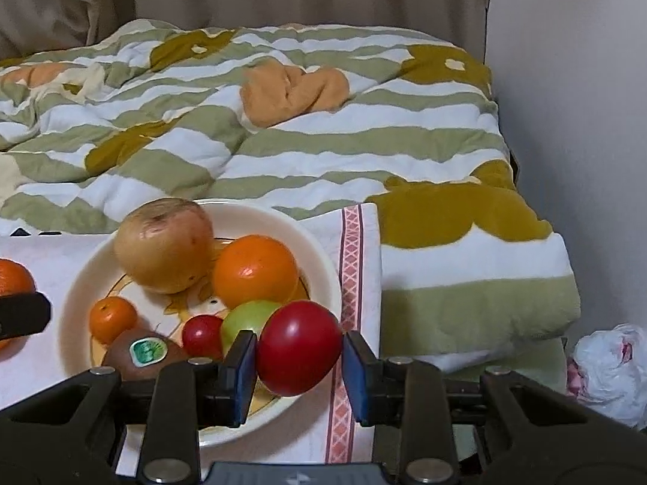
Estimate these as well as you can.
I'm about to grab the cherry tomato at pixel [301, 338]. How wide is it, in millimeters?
Around 24 millimeters across.
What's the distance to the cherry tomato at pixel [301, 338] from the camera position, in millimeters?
Its depth is about 132 millimeters.
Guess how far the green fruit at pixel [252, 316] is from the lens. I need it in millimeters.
Estimated at 251 millimeters.
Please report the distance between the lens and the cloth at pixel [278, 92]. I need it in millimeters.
Its depth is about 848 millimeters.
